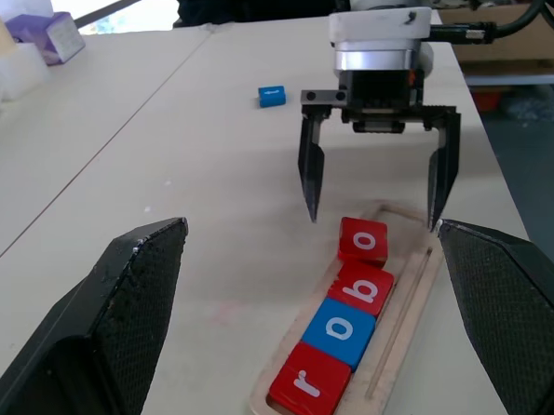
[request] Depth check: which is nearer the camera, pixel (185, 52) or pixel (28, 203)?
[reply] Pixel (28, 203).
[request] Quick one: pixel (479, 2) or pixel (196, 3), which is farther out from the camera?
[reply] Pixel (196, 3).
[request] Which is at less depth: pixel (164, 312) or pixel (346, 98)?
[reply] Pixel (164, 312).
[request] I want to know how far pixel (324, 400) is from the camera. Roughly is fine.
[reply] Approx. 17 cm.
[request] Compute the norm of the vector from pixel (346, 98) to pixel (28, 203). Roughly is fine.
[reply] Approx. 28 cm.
